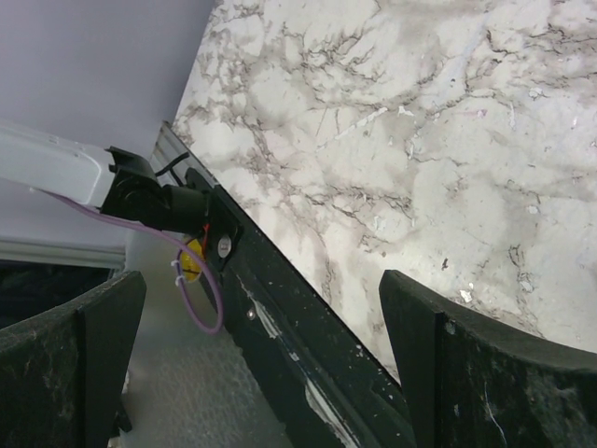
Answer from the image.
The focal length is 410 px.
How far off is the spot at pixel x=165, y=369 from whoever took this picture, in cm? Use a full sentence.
The range from the camera to the spot at pixel x=165, y=369 is 60.5 cm.
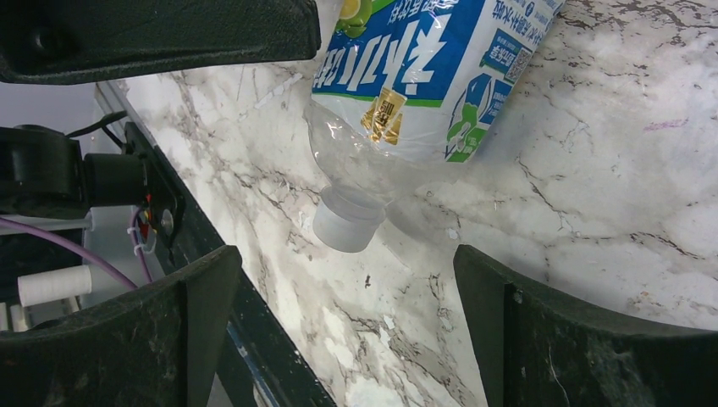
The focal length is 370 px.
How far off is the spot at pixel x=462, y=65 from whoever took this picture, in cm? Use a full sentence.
The range from the camera to the spot at pixel x=462, y=65 is 11.1 cm.
